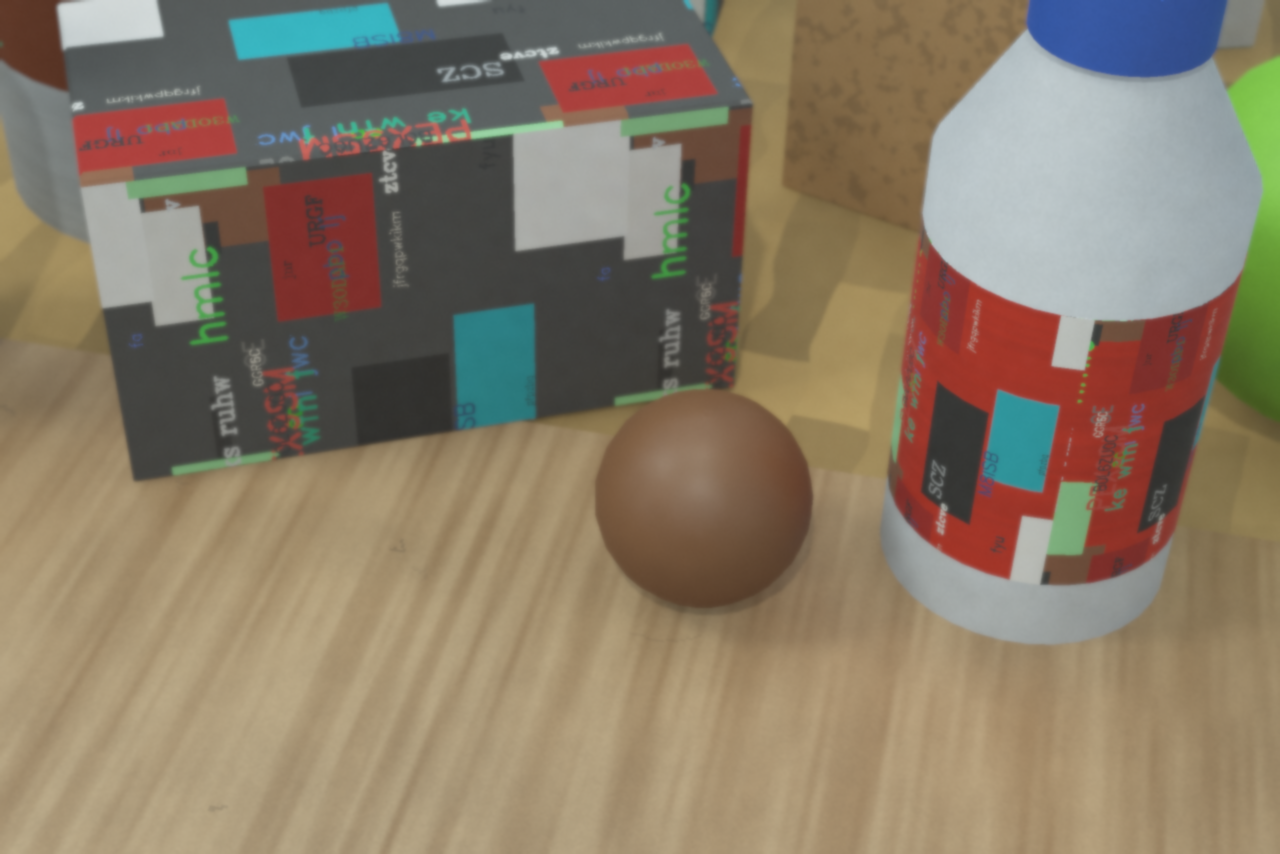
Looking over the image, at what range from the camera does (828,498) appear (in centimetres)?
39.9

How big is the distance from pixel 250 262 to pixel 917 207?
169 millimetres

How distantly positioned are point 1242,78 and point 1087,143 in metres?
0.11

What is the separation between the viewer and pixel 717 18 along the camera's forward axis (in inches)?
21.67

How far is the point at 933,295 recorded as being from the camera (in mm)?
341

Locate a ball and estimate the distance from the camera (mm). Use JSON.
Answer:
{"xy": [703, 498], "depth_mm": 348}

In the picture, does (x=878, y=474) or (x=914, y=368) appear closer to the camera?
(x=914, y=368)

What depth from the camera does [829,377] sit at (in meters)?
0.43

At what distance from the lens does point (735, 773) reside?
34.4 cm

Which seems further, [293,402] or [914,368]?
[293,402]

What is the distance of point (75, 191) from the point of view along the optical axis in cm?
45.5

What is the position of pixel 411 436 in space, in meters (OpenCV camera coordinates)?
(-0.046, 0.002, 0.409)

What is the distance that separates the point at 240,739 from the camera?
0.35 metres

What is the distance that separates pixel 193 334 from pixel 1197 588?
0.640 ft

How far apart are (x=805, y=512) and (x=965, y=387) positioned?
1.51 inches

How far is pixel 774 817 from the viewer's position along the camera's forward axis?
1.104 feet

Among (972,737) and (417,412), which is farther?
(417,412)

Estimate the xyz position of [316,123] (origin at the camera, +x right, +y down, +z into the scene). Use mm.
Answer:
(-59, -56, 370)
